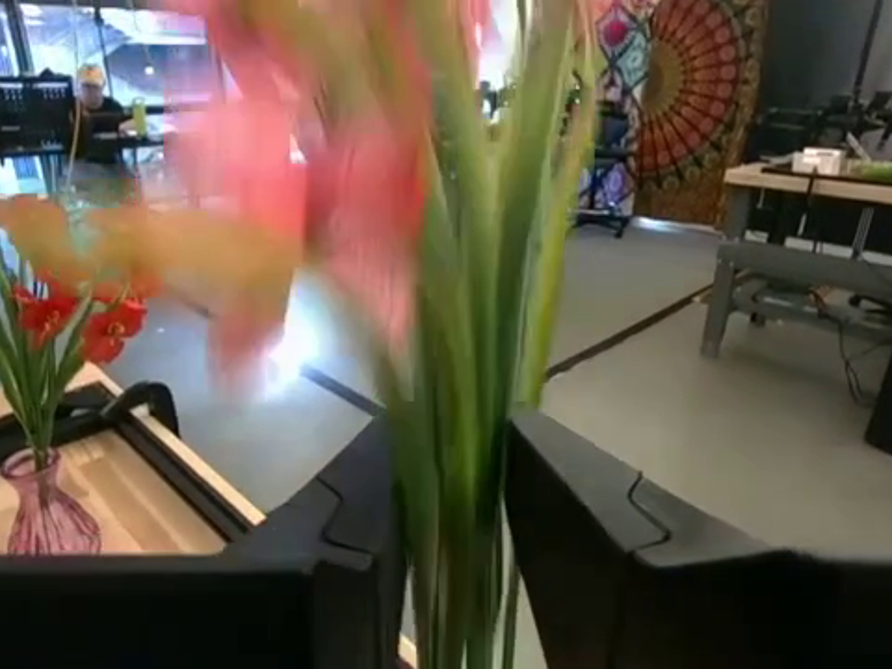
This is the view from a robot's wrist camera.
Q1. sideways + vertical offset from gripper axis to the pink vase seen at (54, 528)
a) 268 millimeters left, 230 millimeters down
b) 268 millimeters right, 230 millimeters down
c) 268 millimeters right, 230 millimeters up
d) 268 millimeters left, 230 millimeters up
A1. a) 268 millimeters left, 230 millimeters down

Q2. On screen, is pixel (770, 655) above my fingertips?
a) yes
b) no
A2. b) no

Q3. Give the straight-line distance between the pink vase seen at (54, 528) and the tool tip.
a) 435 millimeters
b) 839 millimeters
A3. a) 435 millimeters

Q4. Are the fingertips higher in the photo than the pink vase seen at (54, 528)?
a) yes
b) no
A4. a) yes

